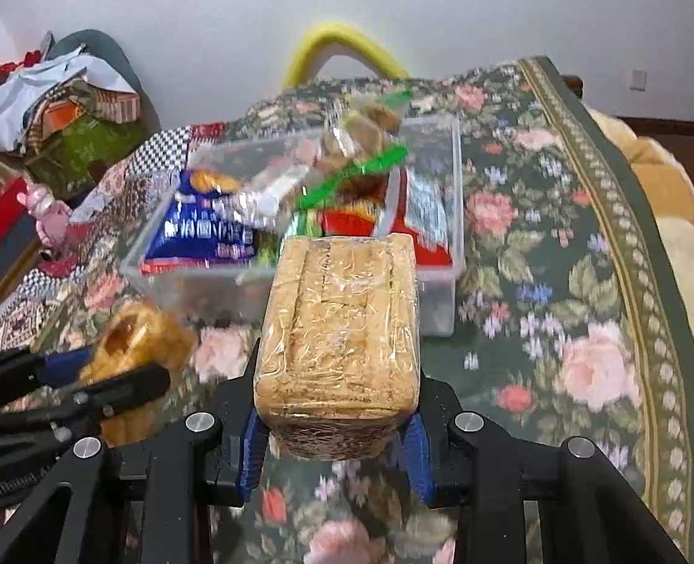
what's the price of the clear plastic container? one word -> Unknown
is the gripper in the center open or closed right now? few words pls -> closed around a wrapped block
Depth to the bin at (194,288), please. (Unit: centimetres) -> 26.2 cm
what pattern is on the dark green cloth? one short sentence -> It has a floral print with pink roses, leaves and small bluish flowers.
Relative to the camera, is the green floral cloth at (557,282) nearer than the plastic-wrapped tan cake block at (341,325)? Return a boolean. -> false
